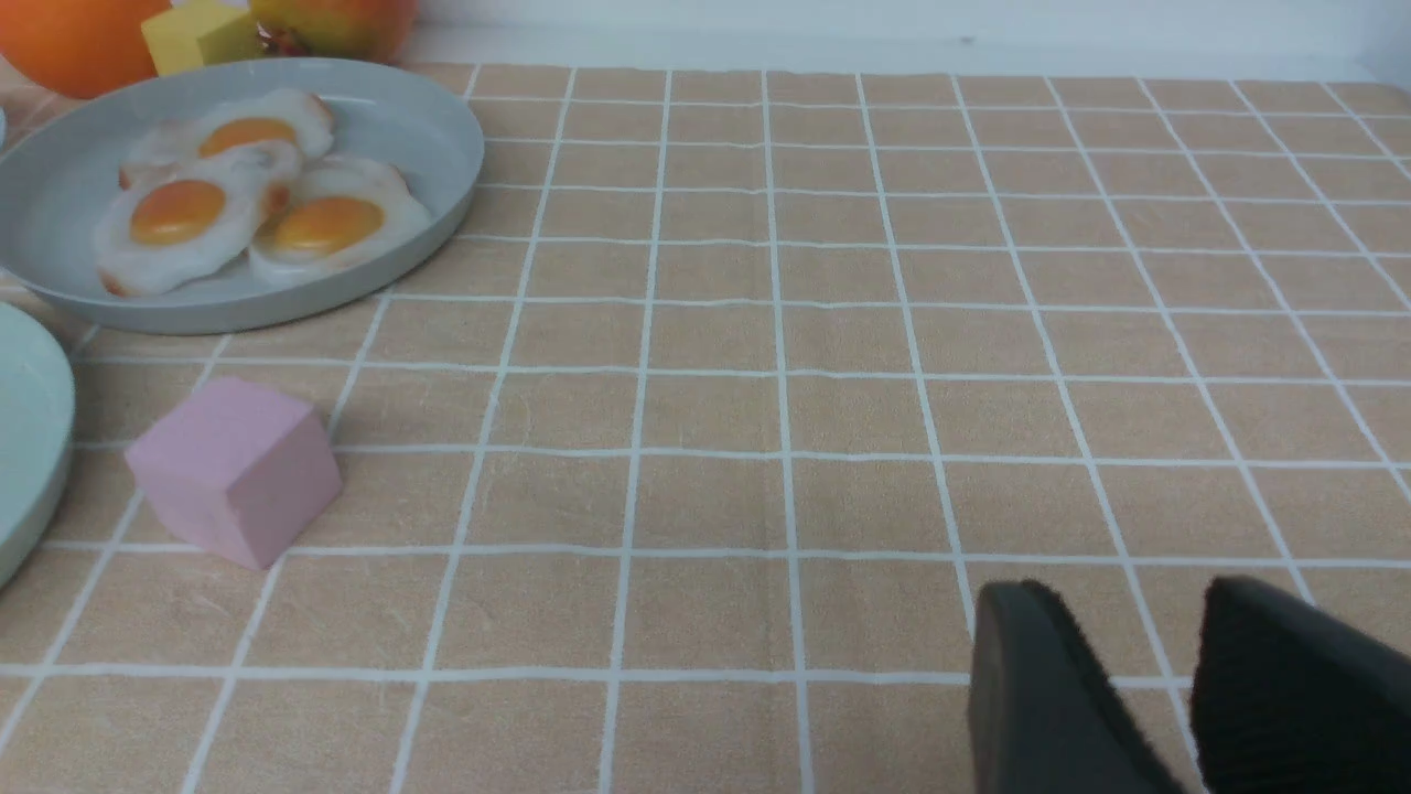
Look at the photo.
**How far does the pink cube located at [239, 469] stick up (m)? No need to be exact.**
0.03 metres

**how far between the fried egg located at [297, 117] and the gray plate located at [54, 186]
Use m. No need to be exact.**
0.10 metres

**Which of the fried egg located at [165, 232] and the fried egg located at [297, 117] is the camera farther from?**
The fried egg located at [297, 117]

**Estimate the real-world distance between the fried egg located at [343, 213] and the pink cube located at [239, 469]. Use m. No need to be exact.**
0.16 metres

